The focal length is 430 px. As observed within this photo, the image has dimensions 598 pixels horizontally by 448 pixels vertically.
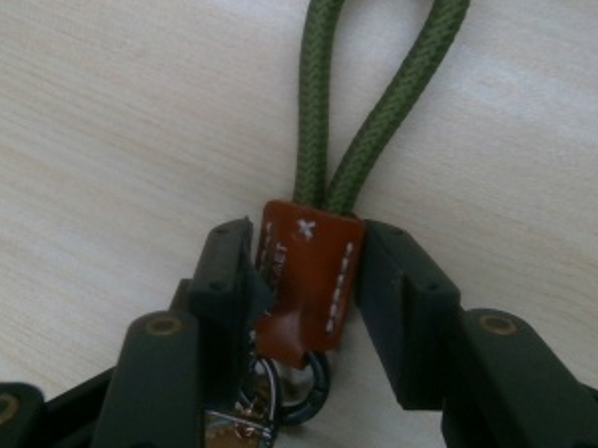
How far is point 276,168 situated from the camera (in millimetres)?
115

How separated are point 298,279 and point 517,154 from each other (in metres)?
0.06

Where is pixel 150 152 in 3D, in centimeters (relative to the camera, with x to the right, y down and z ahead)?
(-4.1, -2.0, 11.7)

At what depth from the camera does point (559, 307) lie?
0.11 m

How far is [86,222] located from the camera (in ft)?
0.40

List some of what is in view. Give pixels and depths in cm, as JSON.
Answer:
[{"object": "key fob", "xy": [307, 279], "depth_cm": 9.0}]

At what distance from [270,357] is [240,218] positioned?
4.0 cm

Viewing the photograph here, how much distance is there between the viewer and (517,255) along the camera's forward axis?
11.3 cm

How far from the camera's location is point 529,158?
0.11m

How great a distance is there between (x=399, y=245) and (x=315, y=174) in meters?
0.03

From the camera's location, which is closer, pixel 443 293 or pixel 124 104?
pixel 443 293

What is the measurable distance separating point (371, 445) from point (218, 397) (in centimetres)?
6.8

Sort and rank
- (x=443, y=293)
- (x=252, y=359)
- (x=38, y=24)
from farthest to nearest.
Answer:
(x=38, y=24)
(x=252, y=359)
(x=443, y=293)

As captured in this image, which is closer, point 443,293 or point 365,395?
point 443,293

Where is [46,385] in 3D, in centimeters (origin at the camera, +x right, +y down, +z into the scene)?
(-8.0, 5.1, 13.0)

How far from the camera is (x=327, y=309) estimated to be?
0.09 metres

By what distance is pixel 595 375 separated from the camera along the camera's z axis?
0.12 m

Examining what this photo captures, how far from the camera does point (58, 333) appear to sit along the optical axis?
127 mm
